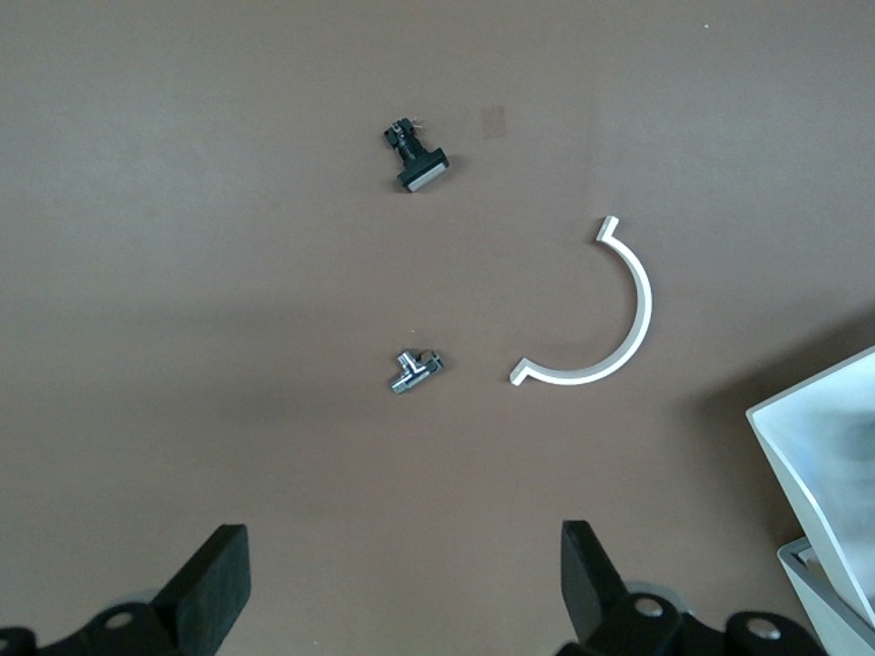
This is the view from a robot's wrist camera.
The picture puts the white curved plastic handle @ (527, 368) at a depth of 54.7 cm.
